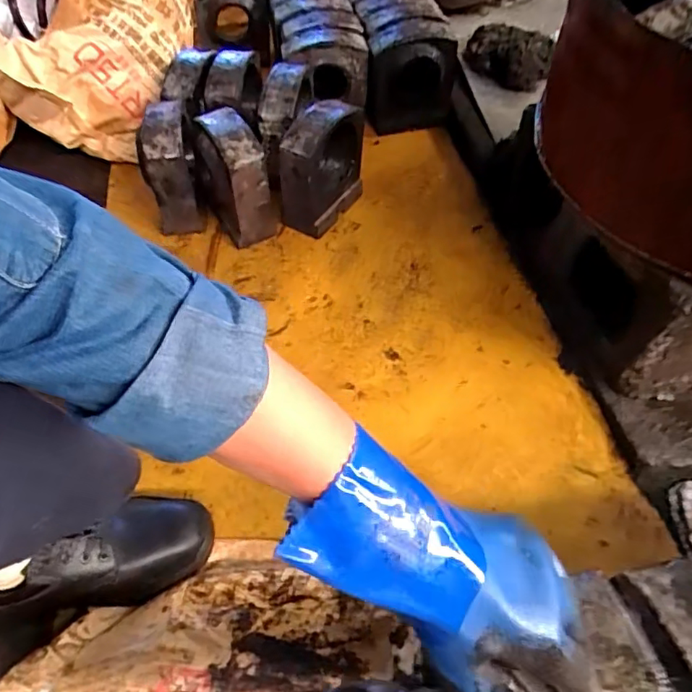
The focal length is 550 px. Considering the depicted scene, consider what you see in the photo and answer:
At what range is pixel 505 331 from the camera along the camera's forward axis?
0.792m

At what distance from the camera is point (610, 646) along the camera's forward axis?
421mm

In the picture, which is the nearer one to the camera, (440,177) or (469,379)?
(469,379)

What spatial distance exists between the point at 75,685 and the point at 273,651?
0.182m

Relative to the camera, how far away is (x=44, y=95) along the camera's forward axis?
95.6 cm

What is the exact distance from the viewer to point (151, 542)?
57.9 cm

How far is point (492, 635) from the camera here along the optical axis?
13.27 inches

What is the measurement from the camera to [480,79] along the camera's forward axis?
1.161 m

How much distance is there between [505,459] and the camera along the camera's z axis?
69.4cm

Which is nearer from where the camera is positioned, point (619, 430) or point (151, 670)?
point (151, 670)

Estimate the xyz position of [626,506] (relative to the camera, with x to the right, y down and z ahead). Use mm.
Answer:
(312, 178, 656)

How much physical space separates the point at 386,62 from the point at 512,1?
21.25 inches

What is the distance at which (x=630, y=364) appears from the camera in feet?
2.190

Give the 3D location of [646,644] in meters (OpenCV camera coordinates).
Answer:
(0.213, 0.212, 0.425)

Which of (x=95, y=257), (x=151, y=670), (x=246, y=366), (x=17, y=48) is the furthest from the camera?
(x=17, y=48)

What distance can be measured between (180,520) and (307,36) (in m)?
0.947

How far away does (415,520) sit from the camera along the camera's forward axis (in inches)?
12.97

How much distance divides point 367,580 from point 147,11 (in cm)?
112.0

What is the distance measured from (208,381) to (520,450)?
0.518 meters

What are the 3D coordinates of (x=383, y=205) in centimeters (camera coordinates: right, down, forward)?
(6.4, -25.0, 97.4)

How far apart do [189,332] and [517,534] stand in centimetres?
25.5

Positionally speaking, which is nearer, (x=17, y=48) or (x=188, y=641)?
(x=188, y=641)

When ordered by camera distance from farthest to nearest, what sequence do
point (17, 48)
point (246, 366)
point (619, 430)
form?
1. point (17, 48)
2. point (619, 430)
3. point (246, 366)
